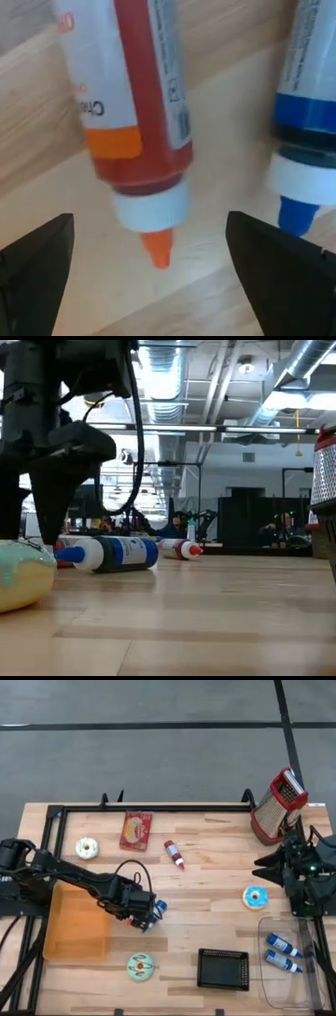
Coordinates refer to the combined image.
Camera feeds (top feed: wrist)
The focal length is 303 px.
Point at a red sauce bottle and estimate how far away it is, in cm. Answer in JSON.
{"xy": [135, 122], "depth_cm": 8.1}
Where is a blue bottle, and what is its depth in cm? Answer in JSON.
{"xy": [335, 102], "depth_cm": 9.1}
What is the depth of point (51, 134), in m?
0.113
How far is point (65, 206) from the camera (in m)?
0.125
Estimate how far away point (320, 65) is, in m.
0.090
